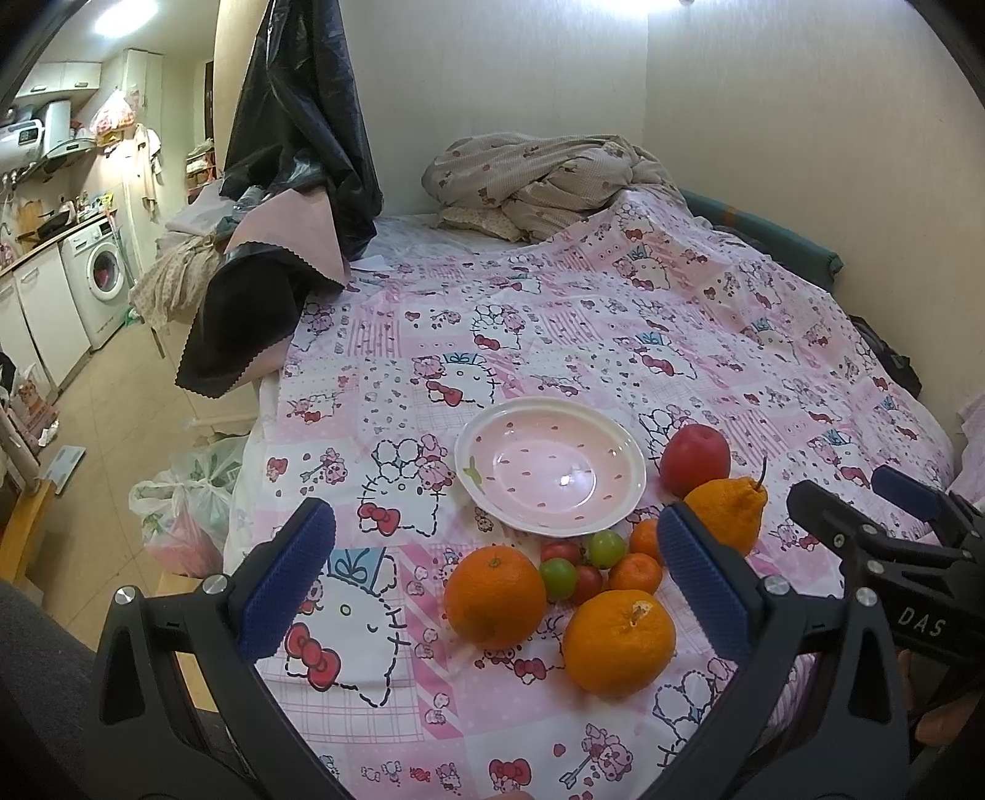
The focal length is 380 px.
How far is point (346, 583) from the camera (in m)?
0.265
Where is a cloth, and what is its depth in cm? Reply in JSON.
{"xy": [545, 184], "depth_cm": 99.9}
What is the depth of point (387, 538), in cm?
30.2
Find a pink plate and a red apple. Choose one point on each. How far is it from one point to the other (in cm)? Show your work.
Pink plate: pixel (552, 468), depth ≈ 40.6 cm
Red apple: pixel (695, 456), depth ≈ 34.8 cm
Offset across the image ≈ 14.5 cm
Depth offset = 40.6 − 34.8 = 5.8 cm
Total distance = √(offset across the image² + depth offset²) = √(14.5² + 5.8²) = 15.6 cm
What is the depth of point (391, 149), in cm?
135.4
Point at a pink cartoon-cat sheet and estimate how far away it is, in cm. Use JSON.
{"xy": [644, 315], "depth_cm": 70.5}
